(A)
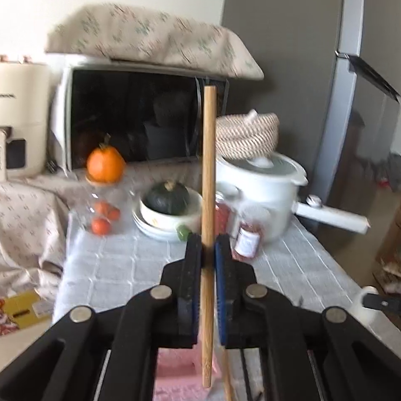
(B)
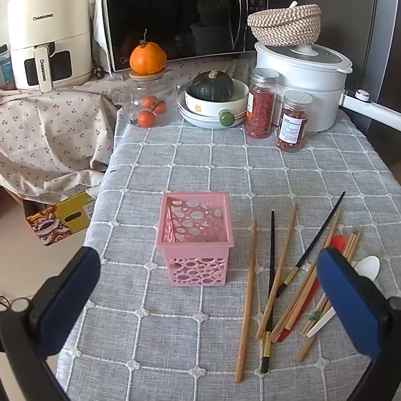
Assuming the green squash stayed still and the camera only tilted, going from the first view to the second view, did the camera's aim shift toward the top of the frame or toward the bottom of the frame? Toward the bottom of the frame
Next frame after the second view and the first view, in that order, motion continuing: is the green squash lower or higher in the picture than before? Lower
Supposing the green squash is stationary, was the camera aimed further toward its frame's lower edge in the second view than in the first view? Yes
